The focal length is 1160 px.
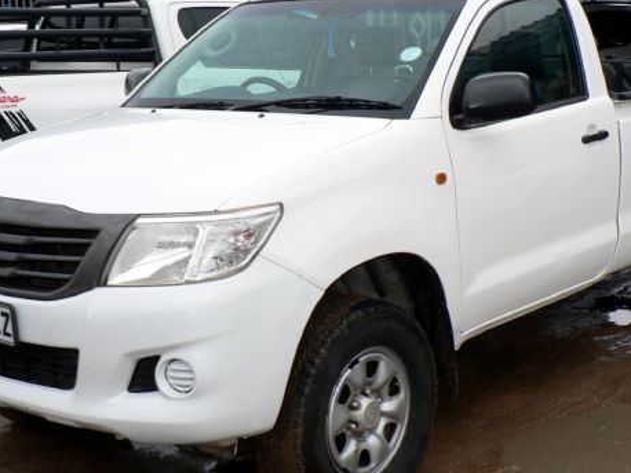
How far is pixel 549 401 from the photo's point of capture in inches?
203

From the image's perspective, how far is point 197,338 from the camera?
3.39 meters

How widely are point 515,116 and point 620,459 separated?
4.54 ft

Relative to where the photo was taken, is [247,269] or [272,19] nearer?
[247,269]

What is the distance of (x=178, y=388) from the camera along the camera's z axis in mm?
3444

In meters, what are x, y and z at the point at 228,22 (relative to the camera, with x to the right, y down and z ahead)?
(-0.40, -0.99, 5.32)

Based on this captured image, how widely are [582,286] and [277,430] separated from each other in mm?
1928

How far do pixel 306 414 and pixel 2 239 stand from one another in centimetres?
112

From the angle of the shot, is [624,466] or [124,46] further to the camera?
[124,46]

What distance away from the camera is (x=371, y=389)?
12.8 feet

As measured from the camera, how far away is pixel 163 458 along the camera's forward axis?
460 centimetres

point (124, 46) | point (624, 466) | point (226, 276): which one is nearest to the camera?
point (226, 276)

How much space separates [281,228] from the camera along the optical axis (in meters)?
3.54

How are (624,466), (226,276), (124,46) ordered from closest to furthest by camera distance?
(226,276), (624,466), (124,46)

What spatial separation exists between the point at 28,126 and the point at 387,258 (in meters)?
3.45

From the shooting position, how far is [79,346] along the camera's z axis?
11.5ft

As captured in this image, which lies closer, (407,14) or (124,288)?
(124,288)

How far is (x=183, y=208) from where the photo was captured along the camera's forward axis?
3492 millimetres

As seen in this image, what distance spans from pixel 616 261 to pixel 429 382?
1.54m

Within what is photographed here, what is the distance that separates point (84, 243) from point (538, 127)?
201 centimetres

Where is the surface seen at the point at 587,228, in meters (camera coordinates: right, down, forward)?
(1.16, -0.04, 4.92)

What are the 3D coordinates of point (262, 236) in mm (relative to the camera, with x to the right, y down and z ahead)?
(-161, 0, 3507)

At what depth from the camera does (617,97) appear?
518 centimetres
